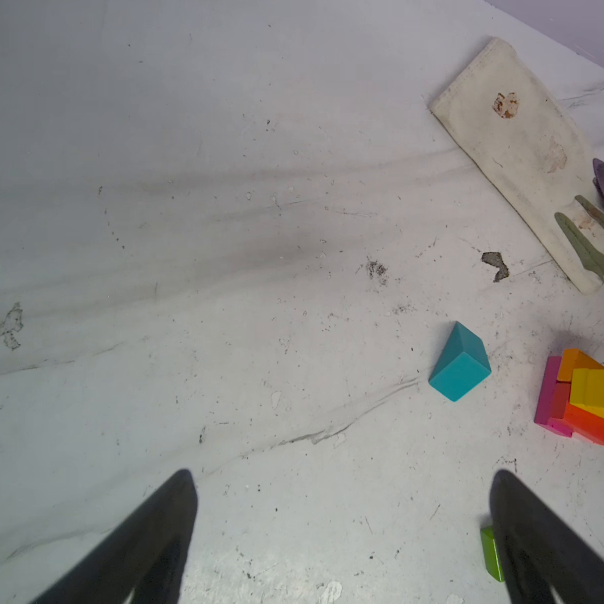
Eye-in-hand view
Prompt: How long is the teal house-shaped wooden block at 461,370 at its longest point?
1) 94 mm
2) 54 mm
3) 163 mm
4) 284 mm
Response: 2

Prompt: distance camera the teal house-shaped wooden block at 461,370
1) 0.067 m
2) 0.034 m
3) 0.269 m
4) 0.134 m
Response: 3

